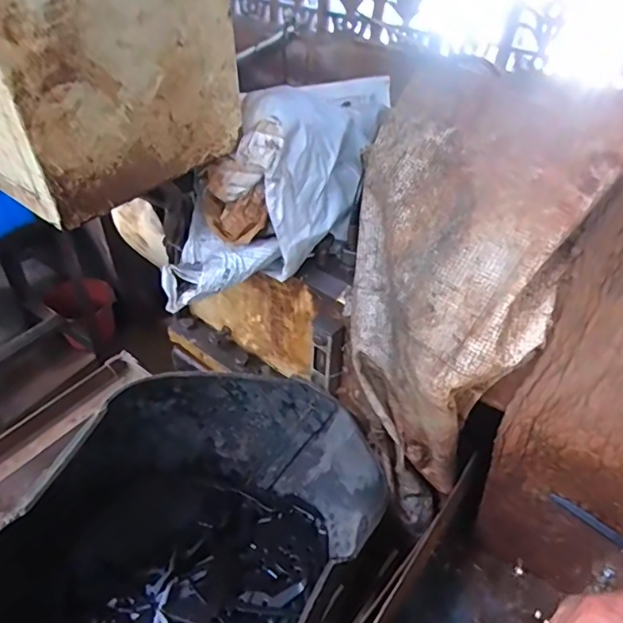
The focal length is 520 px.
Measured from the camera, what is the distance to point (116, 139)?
400mm

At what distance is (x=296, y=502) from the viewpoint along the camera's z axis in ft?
2.207

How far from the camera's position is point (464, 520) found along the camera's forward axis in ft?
1.884

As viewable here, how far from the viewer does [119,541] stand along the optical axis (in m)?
0.651

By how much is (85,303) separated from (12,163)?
1403 millimetres

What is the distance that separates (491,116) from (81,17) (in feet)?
1.007

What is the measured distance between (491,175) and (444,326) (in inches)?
4.79

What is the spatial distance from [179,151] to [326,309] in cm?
23.6

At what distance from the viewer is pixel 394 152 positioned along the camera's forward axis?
17.73 inches

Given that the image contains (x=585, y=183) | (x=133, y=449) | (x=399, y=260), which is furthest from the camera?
(x=133, y=449)

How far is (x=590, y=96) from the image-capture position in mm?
403

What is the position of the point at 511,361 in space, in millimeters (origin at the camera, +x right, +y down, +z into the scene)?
(146, 36, 376)

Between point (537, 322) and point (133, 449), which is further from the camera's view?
point (133, 449)

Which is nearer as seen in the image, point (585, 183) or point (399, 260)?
point (585, 183)

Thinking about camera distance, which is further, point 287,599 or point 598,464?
point 287,599

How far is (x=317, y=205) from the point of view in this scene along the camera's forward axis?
1.727 ft

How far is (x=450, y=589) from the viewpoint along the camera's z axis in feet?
1.809

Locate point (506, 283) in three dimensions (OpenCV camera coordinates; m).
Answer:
(0.142, -0.021, 0.377)

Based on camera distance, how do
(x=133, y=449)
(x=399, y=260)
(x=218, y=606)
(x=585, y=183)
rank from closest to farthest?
1. (x=585, y=183)
2. (x=399, y=260)
3. (x=218, y=606)
4. (x=133, y=449)

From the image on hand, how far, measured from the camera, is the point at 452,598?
0.547m

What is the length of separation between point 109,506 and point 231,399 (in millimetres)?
219

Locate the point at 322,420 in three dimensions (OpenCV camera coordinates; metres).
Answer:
(0.014, 0.137, 0.653)

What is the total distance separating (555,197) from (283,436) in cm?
43.9
